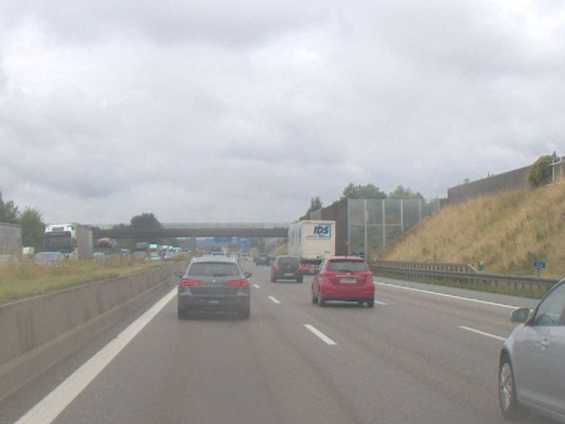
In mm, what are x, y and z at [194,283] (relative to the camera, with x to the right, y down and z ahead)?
(-1952, 1512, 27133)

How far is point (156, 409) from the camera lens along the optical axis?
39.4 feet

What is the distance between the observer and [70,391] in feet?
44.0

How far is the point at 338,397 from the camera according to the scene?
13.2 meters

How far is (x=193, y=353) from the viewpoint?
61.4 ft

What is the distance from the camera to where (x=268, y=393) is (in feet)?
43.8

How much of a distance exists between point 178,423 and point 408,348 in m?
9.60

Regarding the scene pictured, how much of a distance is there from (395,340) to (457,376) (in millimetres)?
6243

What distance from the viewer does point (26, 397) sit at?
12786 millimetres

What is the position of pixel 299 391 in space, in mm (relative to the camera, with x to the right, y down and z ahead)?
(191, 1947, 13845)

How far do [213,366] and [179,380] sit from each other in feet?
6.75

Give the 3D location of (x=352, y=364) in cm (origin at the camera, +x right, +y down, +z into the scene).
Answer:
(98, 205, 1711)

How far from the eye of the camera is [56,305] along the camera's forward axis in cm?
1758

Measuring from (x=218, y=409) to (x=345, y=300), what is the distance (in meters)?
24.3

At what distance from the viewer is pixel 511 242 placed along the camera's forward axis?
7542cm

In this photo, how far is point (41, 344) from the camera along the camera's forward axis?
1576 cm
